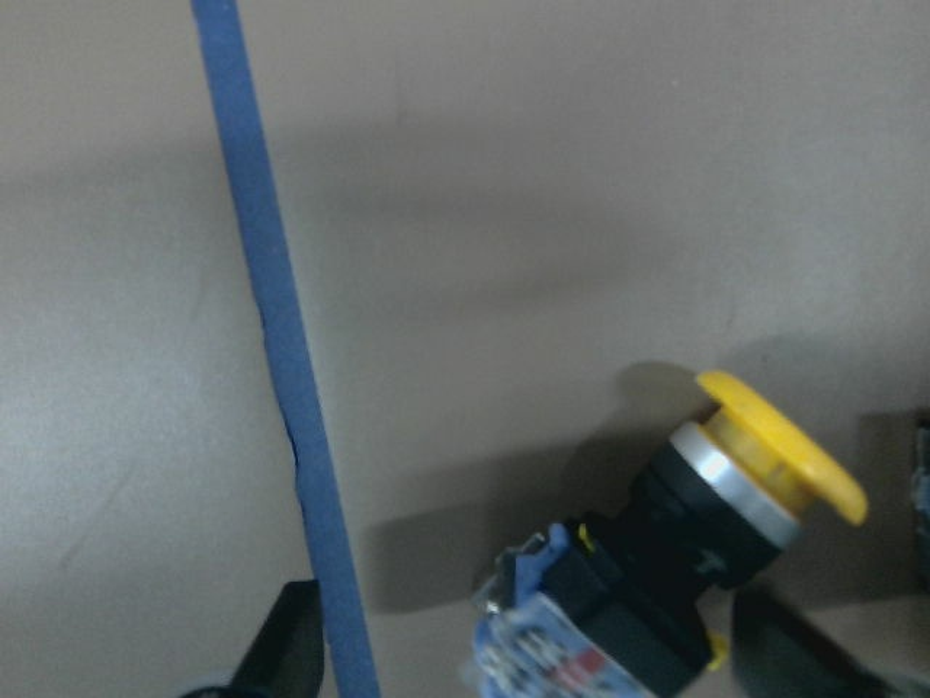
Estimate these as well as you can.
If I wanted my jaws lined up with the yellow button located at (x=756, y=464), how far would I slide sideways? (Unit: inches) right 1.6
